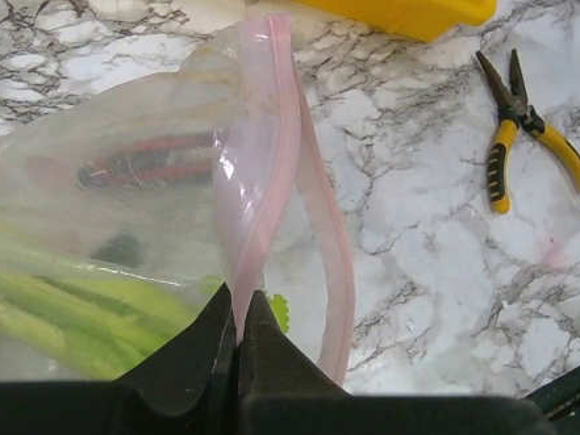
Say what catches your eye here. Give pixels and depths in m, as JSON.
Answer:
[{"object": "green-white leek", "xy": [36, 310], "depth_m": 0.255}]

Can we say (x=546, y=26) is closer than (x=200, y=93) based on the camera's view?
No

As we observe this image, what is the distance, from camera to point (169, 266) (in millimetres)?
308

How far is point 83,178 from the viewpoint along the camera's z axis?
12.24 inches

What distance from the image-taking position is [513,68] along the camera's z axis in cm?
48.3

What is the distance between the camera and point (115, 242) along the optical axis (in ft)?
1.008

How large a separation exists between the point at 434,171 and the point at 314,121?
11.0cm

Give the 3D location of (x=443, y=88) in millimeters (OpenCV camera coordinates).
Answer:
(131, -110, 451)

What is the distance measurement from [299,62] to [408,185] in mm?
129

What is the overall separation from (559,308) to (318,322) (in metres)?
0.228

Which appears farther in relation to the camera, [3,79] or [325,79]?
[325,79]

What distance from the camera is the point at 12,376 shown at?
0.859 ft

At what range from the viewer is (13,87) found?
316mm

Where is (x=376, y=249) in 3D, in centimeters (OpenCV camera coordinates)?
(6.5, 2.4, 39.0)

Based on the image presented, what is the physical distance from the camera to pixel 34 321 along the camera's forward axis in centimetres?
25.3

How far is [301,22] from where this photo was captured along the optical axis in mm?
410

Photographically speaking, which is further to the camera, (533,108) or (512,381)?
(533,108)

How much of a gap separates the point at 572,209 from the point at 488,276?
122 mm
